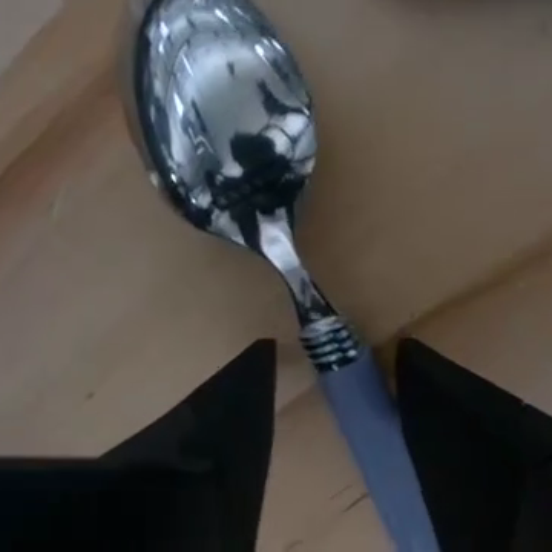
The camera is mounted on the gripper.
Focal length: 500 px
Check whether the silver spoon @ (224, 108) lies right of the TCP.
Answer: No
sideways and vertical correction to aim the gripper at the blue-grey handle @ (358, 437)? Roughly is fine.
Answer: Right: 0 cm and down: 1 cm
